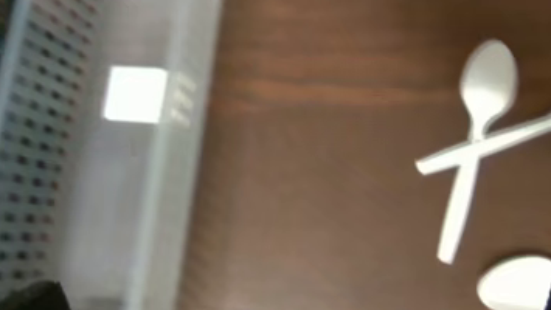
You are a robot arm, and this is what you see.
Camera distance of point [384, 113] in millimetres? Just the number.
378
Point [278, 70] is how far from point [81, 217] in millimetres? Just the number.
195
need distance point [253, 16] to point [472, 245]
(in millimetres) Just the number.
245
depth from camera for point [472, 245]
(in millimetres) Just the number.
351
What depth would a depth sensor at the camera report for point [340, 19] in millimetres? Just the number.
398
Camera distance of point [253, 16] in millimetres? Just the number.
412
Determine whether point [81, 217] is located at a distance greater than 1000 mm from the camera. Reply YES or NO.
NO
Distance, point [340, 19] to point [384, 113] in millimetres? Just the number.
85
